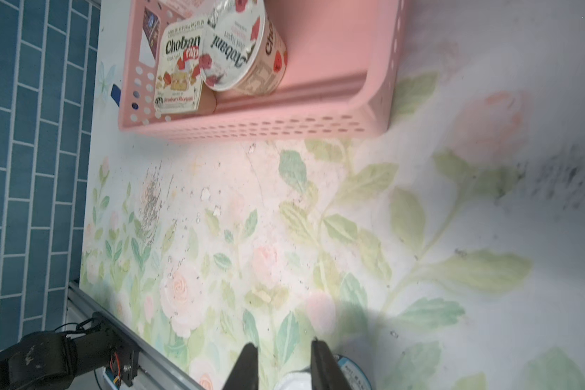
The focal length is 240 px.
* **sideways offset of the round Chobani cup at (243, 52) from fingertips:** 3.7 cm to the left.
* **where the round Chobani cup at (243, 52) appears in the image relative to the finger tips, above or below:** Above.
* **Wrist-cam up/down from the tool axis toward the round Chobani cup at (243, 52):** Up.
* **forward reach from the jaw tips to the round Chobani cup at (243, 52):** 21.3 cm.
